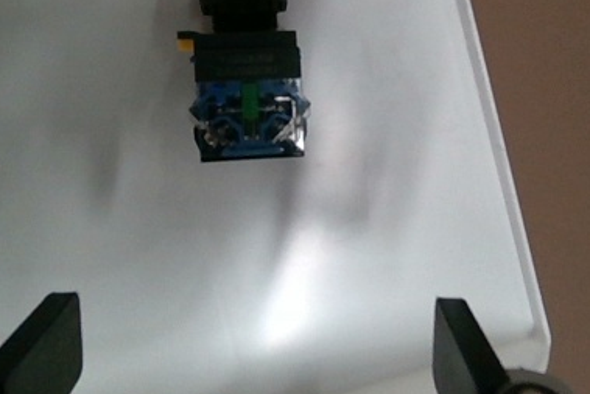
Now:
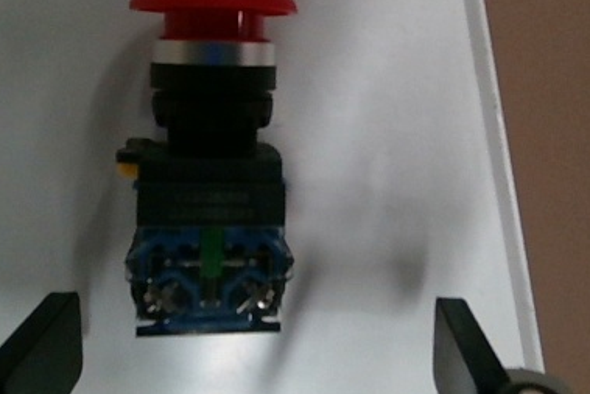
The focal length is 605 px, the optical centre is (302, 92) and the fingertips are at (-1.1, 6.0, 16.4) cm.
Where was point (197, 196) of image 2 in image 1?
[237, 59]
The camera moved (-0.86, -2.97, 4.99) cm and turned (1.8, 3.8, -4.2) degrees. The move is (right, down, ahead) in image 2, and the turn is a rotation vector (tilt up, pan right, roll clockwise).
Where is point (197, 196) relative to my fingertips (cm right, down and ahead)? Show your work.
Match in image 1: (237, 59)
Lens distortion: small
Corrected for the turn = (237, 59) rotated by (-1.8, -3.8, 4.2) degrees = (198, 72)
Disparity in y = 72 - 196 = -124 px
Pixels from centre = 72 - 92 = -20 px
Depth = (focal length · move down - pixels from centre · move ahead) / disparity = (605 · (-2.97) - (-20) · 4.99) / (-124) = (-1796.85 - (-99.8)) / (-124) = -1697.05 / (-124) = 13.7 cm
Right of the camera = (x - centre x) · depth / focal length = (197 - 302) · 13.7 / 605 = -2.4 cm
Down from the camera = (y - centre y) · depth / focal length = (196 - 92) · 13.7 / 605 = 2.4 cm
Offset = (right, down, depth) - fingertips = (-2.4, 2.4, 13.7) - (-1.1, 6.0, 16.4) = (-1.3, -3.6, -2.7) cm
Would the fingertips close on that exact spot? no
